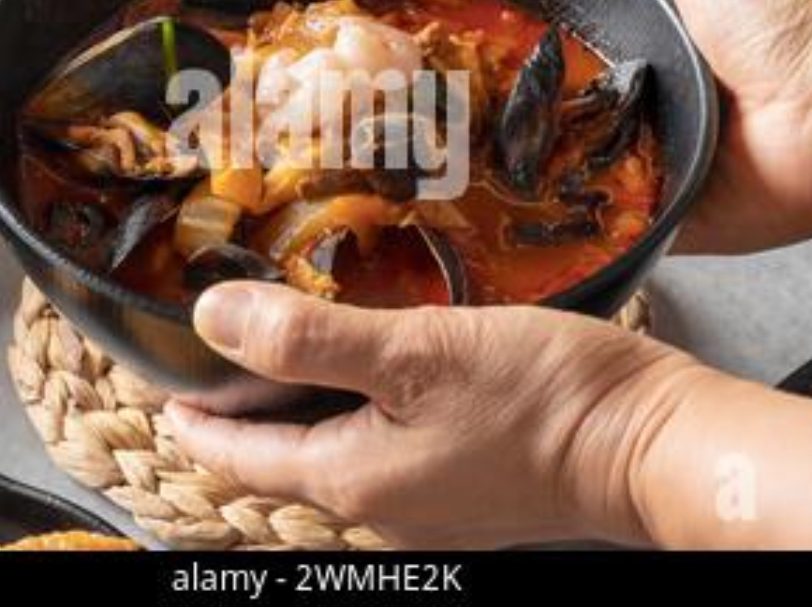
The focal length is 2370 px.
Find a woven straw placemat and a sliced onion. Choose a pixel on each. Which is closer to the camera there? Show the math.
Woven straw placemat: at (144, 451), depth: about 71.4 cm
Sliced onion: at (327, 223), depth: about 63.7 cm
Comparison: 63.7 < 71.4
Closer to the camera: sliced onion
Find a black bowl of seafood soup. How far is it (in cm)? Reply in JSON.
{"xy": [296, 7], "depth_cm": 70.1}
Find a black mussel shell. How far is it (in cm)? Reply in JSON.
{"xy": [130, 74], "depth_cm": 66.3}
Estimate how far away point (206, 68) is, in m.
0.676
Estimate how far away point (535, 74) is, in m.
0.668
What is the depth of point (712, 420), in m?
0.605
